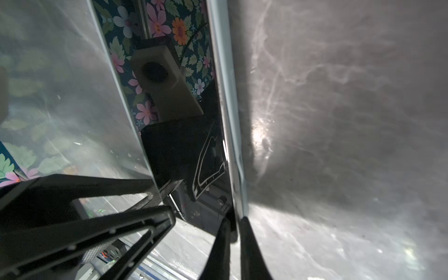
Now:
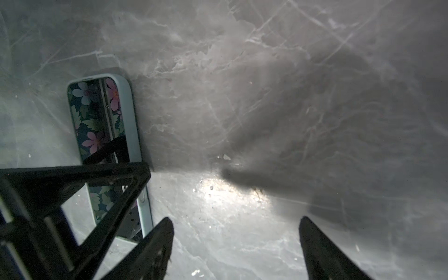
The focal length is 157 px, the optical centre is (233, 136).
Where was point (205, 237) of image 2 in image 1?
[358, 257]
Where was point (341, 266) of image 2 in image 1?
on the gripper
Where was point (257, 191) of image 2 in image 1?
out of view
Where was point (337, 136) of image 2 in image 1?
out of view
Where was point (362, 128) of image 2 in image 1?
out of view
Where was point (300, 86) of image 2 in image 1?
out of view
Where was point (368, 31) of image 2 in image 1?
out of view
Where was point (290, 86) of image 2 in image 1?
out of view
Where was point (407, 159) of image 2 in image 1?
out of view
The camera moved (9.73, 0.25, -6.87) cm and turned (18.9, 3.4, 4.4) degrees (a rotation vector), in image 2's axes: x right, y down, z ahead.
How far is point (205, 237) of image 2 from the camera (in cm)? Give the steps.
Same point in image 1: (358, 257)
Lens distortion: small, but non-square pixels can throw off triangulation
Depth: about 13.8 cm
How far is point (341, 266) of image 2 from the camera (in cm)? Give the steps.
Same point in image 1: it moves with the camera, so can't triangulate
Depth: about 6.2 cm
